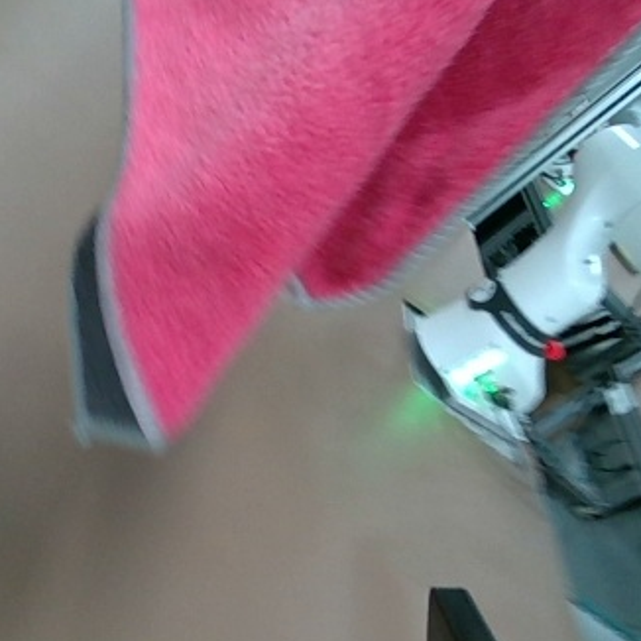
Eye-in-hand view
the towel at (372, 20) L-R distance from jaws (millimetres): right by 49
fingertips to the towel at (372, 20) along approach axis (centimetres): 10.1
